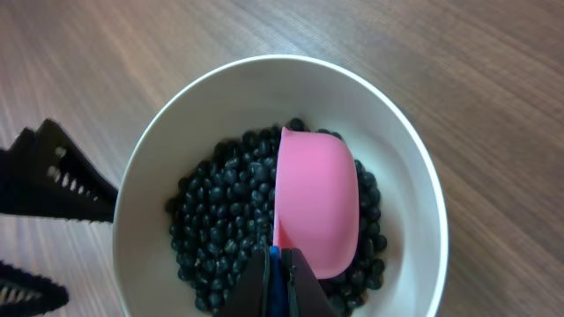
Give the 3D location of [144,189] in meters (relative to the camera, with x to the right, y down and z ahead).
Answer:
(-0.078, 0.019, 0.167)

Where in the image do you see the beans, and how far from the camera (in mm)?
(219, 230), 175 mm

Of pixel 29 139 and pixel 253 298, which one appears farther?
pixel 29 139

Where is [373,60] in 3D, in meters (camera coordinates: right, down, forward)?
(0.077, -0.080, 0.233)

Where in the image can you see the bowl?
[413,202]

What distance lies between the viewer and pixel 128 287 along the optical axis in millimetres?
145

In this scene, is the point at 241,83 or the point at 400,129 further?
the point at 241,83

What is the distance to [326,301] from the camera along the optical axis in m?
0.061

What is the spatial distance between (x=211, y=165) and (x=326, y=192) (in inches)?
3.62

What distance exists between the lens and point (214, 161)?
0.624 feet

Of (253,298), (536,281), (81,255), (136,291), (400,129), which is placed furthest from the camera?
(81,255)

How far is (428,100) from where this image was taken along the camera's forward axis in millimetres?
212

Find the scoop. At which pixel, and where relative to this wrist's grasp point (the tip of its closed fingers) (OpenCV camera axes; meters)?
[317, 202], offset (0.017, -0.015, 0.030)

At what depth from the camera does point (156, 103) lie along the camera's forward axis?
0.312 metres

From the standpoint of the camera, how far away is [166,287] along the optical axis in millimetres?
164

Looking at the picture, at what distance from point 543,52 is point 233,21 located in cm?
25.8

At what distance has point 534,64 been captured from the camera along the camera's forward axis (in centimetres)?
19.1

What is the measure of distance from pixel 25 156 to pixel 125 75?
0.755ft

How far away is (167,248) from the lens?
177 millimetres
